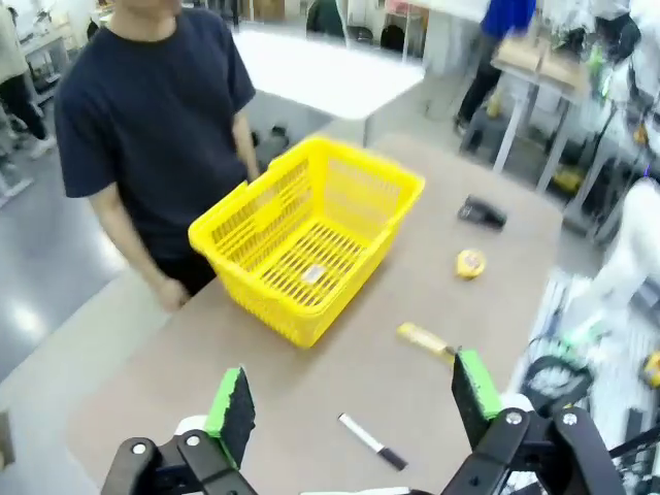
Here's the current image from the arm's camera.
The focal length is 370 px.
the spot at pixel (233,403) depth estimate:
11.6 centimetres
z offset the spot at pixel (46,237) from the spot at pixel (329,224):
114.2 centimetres
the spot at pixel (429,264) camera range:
78.0 centimetres
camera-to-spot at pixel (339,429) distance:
55.5 centimetres
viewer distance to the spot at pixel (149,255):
83.3 centimetres
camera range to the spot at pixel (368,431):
55.3 centimetres
